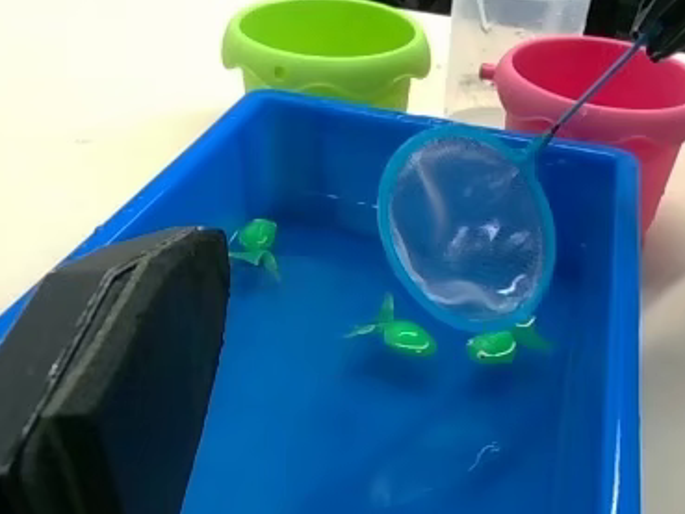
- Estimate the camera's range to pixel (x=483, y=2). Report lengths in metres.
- 0.439 m
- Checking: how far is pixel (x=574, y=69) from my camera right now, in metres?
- 0.409 m
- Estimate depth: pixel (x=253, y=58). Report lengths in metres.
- 0.382 m
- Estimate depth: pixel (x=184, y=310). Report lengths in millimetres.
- 80 mm
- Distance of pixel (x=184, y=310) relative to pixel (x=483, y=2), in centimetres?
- 40.7 cm
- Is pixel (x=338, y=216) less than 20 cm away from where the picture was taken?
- nope
